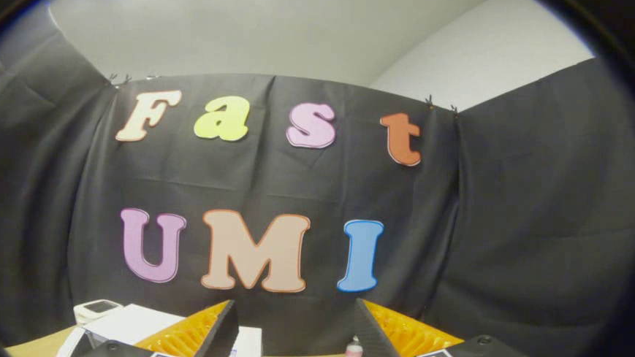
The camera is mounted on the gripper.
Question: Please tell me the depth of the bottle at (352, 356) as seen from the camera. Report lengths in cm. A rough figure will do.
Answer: It's 56 cm away.

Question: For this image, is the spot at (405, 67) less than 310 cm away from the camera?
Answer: yes

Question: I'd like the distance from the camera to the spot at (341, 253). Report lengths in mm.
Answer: Maybe 817 mm.

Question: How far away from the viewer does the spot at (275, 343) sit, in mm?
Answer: I'd estimate 652 mm.

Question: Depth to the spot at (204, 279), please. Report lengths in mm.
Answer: About 671 mm from the camera.

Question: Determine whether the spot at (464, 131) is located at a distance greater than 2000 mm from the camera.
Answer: no

